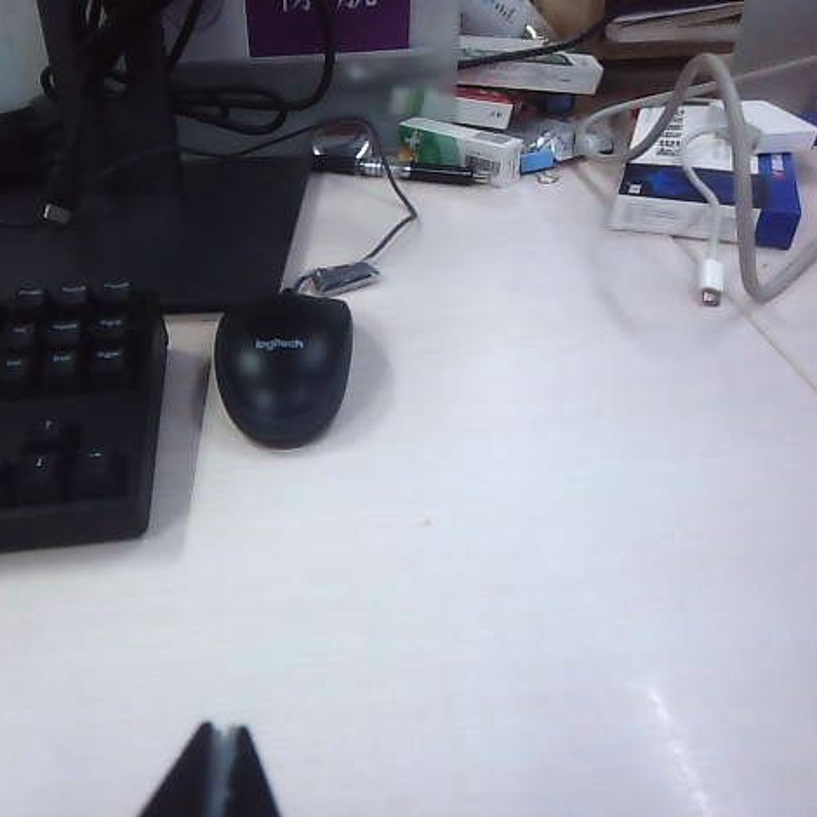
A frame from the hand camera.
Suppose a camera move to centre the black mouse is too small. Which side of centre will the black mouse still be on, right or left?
left
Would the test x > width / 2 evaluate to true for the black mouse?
no
